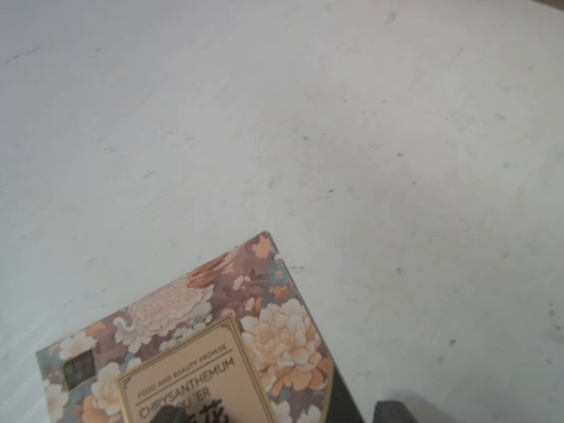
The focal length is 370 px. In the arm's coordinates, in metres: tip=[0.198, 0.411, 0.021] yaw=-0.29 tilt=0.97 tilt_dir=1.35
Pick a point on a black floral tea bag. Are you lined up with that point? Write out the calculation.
Black floral tea bag: pixel (198, 346)
Spot straight below the gripper: (255, 414)
Gap right in the picture ≈ -0.018 m
Gap up in the picture ≈ 0.017 m
Picture right, in the arm's axes = (cos(yaw), sin(yaw)) = (cos(-0.29), sin(-0.29)) = (0.958, -0.286)
Picture up, in the arm's axes = (-sin(yaw), cos(yaw)) = (0.286, 0.958)
Move = gap right * picture right + gap up * picture up = -0.018 * (0.958, -0.286) + 0.017 * (0.286, 0.958) = (-0.012, 0.021) m
New position = tip + move = (0.198, 0.411) + (-0.012, 0.021) = (0.186, 0.432) m
Distance to move = sqrt((-0.012)^2 + 0.021^2) = 0.024 m
Lined up (within 0.02 m)? 0.024 >= 0.02, so no
